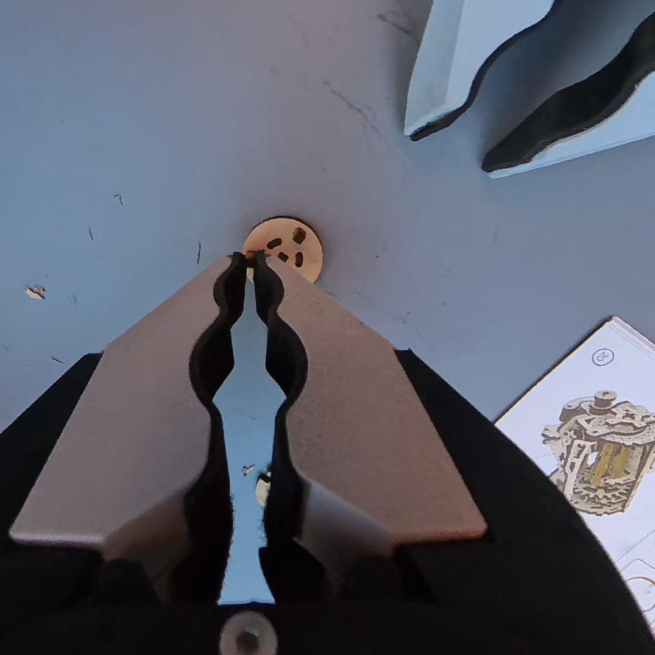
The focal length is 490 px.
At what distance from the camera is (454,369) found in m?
0.179

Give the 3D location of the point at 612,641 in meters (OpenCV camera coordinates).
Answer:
(0.030, 0.034, 0.061)

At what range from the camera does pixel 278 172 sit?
0.146 meters

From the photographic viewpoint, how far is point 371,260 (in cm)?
16.0

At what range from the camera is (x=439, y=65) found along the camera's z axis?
0.362 feet

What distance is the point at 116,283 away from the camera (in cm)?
15.8

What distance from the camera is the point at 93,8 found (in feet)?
0.405

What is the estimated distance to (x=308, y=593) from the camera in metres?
0.216

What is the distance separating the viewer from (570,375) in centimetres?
18.1

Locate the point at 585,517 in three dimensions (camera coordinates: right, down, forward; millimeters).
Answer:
(94, 71, 208)

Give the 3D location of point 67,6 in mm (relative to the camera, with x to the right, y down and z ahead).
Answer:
(-73, -90, 123)

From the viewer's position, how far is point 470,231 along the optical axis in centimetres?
15.8
